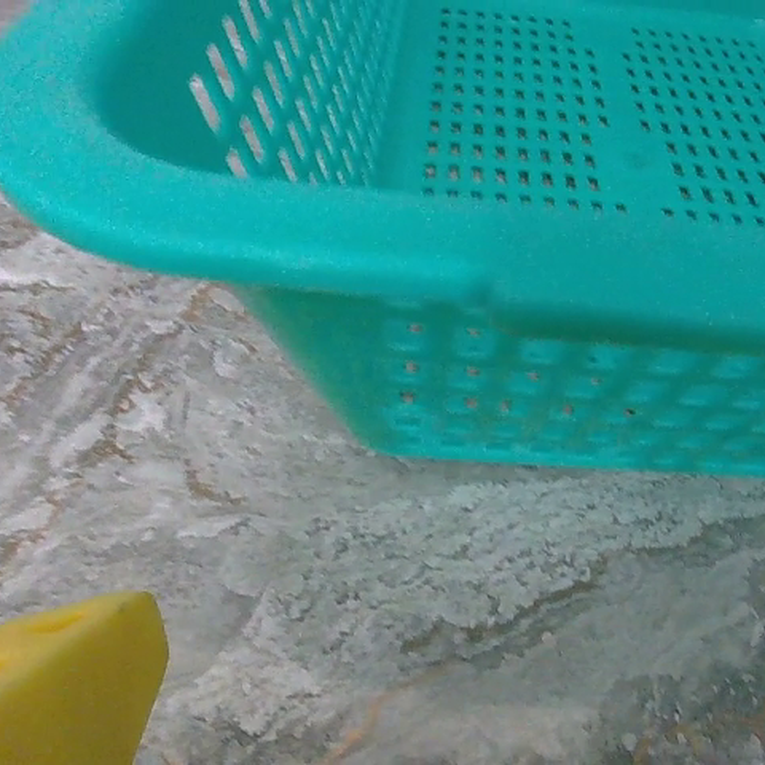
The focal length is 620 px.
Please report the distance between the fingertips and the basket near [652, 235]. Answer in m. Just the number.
0.061
